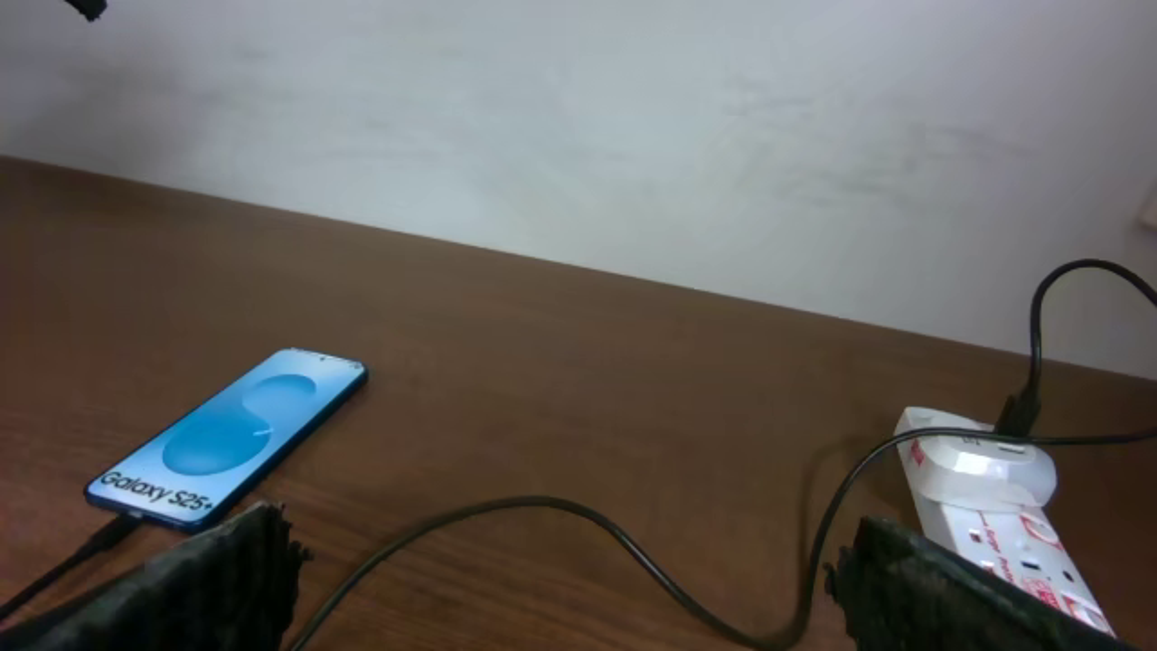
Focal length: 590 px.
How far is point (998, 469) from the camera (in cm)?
31.8
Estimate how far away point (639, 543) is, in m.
0.317
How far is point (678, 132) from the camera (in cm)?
56.2
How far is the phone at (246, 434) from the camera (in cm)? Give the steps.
Actual span ≈ 15.6 cm
Endpoints: (134, 513), (352, 361)
Apparent span = sqrt((352 - 134)^2 + (513 - 361)^2) = 266 px
Distance = focal length * actual span / apparent span = 590 * 15.6 / 266 = 34.6 cm
